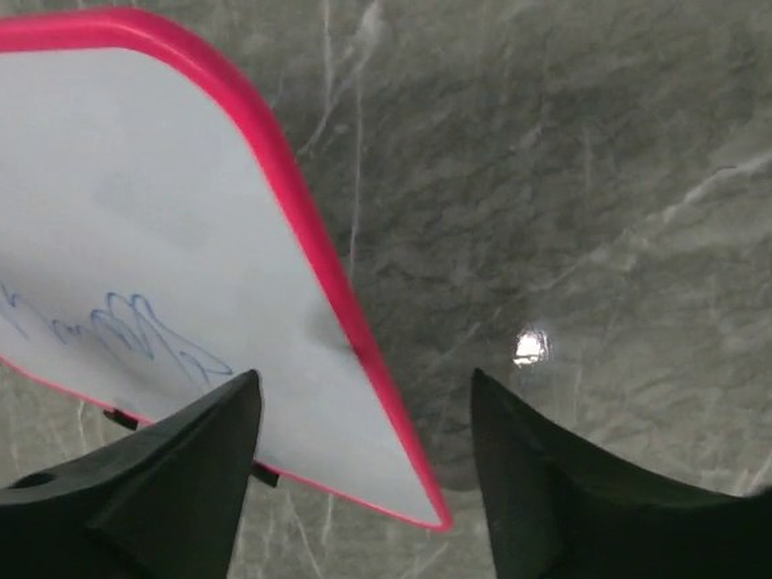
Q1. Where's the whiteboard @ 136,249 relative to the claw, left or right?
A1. left

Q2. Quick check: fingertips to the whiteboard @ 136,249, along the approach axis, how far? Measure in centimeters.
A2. 4.3

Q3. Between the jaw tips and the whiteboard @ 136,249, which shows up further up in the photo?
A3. the whiteboard @ 136,249

